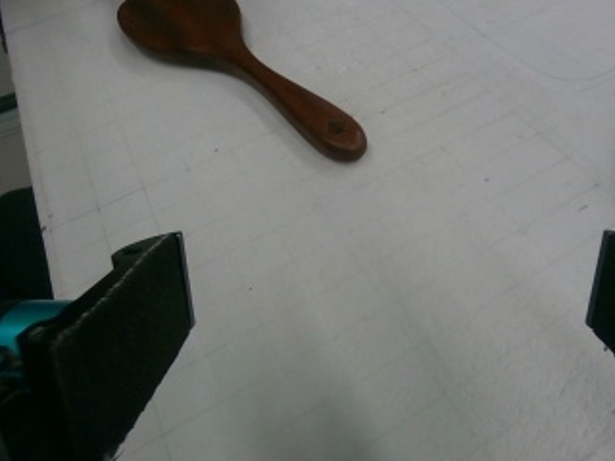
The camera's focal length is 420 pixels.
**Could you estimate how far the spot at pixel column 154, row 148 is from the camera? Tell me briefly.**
Approximately 23.4 cm.

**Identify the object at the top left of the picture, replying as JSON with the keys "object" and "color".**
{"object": "wooden spoon or paddle-like utensil", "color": "brown"}

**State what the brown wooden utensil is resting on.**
The brown wooden utensil is resting on a white surface marked with faint grid lines.

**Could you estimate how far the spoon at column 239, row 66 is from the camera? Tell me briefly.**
24.6 cm, roughly.

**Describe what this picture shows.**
A dark brown wooden spoon or paddle-like utensil lies on a white surface with faint grid lines, seen between the black jaws of a gripper.

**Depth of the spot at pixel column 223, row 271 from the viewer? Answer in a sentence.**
It's 18.7 cm away.

